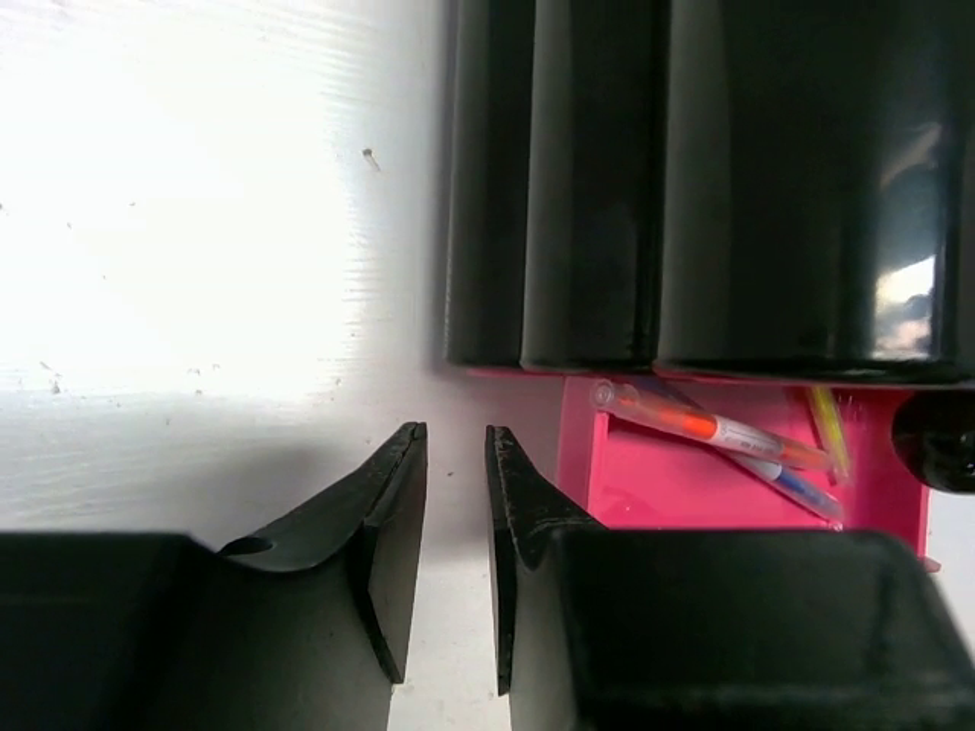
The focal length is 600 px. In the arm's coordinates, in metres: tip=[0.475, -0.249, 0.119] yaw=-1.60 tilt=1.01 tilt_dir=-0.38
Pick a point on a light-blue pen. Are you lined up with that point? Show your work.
Light-blue pen: pixel (780, 478)
Going straight down, the gripper lands at: (341, 421)
Error right in the image ~ 0.149 m
Error up in the image ~ -0.023 m
Image right, in the arm's axes = (cos(yaw), sin(yaw)) = (cos(-1.60), sin(-1.60)) = (-0.029, -1.000)
Image up, in the arm's axes = (-sin(yaw), cos(yaw)) = (1.000, -0.029)
Move = error right * image right + error up * image up = 0.149 * (-0.029, -1.000) + (-0.023) * (1.000, -0.029) = (-0.027, -0.148) m
New position = tip + move = (0.475, -0.249) + (-0.027, -0.148) = (0.448, -0.397) m
Length of the move = sqrt((-0.027)**2 + (-0.148)**2) = 0.150 m
Lined up (within 0.02 m)? 0.150 >= 0.02, so no
